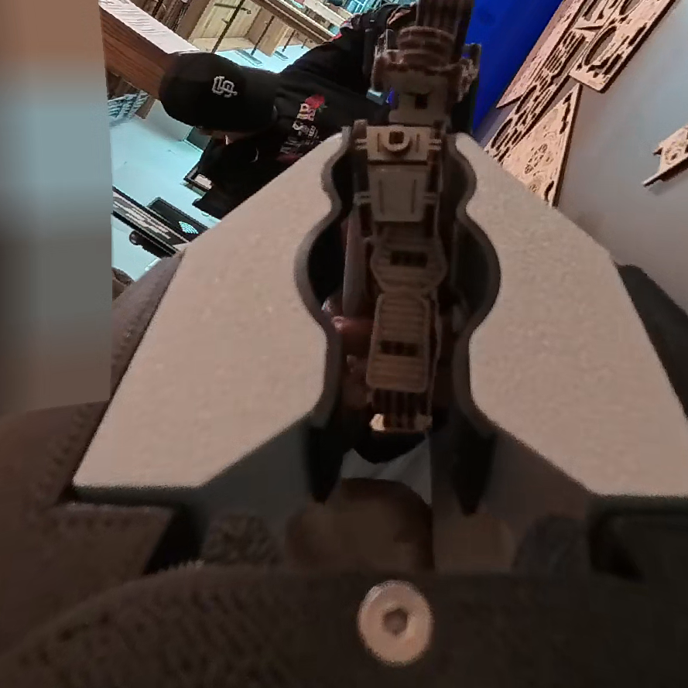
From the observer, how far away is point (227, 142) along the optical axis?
2.078 feet

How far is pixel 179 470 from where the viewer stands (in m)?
0.072

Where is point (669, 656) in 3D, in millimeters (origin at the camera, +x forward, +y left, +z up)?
(53, -25, -23)

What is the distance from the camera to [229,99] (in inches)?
10.45

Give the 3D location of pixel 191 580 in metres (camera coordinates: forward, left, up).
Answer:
(0.060, 0.012, -0.018)

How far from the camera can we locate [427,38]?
0.444ft

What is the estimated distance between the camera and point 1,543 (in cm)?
6.8

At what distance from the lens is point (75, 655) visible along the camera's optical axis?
58 millimetres

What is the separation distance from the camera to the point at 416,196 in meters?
0.141

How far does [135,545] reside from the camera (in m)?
0.067

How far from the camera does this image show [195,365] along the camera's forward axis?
8.2cm

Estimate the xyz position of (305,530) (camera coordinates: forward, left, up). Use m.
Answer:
(0.312, 0.015, -0.075)
